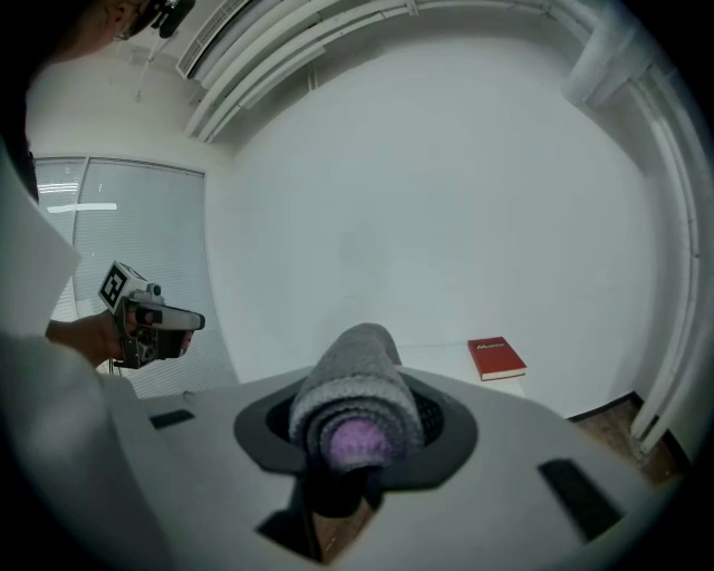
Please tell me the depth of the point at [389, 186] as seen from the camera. 75.1 centimetres
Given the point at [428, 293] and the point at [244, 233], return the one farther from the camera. The point at [244, 233]
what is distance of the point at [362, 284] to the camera 88.4 centimetres
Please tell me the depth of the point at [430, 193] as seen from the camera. 68.2 centimetres
